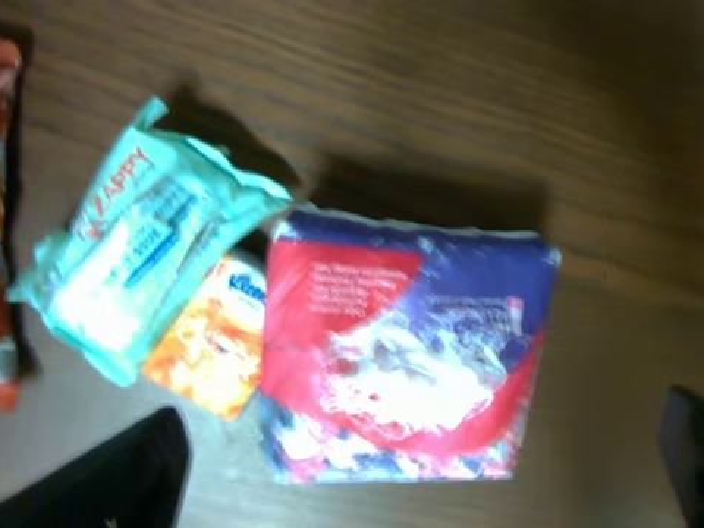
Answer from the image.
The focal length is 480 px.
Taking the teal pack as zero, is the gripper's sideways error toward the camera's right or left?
Right.
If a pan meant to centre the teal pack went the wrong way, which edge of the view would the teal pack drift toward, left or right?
Left.
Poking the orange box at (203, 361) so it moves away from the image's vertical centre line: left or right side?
Right.
